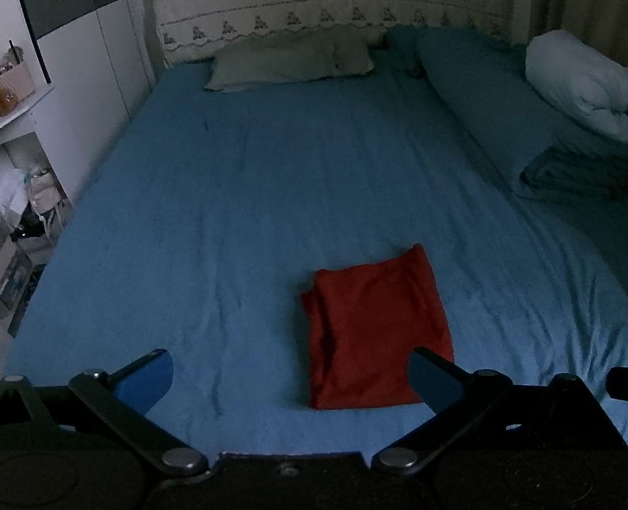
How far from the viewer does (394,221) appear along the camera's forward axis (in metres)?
0.747

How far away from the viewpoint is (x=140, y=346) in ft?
1.827

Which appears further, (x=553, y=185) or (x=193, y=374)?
(x=553, y=185)

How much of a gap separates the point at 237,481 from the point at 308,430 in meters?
0.452

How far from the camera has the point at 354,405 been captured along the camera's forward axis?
0.468m

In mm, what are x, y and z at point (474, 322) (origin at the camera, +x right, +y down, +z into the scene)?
(270, 110, 569)

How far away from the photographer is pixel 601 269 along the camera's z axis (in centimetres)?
62.8

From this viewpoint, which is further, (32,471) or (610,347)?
(610,347)

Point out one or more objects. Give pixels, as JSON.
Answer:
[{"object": "large bed", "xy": [294, 183]}, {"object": "long folded teal duvet", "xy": [516, 108]}, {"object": "grey-green pillow", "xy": [289, 60]}, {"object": "pale blue bundled blanket", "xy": [590, 89]}]

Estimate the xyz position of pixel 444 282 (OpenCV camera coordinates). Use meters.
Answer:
(0.234, 0.046, 0.632)

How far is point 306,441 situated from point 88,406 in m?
0.432

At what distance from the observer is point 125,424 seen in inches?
2.72

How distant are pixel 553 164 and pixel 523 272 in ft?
1.101

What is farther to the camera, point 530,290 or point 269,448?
point 530,290

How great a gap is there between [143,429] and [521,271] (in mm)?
731

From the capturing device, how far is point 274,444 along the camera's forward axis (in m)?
0.441

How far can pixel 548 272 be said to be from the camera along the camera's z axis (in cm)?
63.9

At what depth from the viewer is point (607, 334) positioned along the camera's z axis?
1.707ft
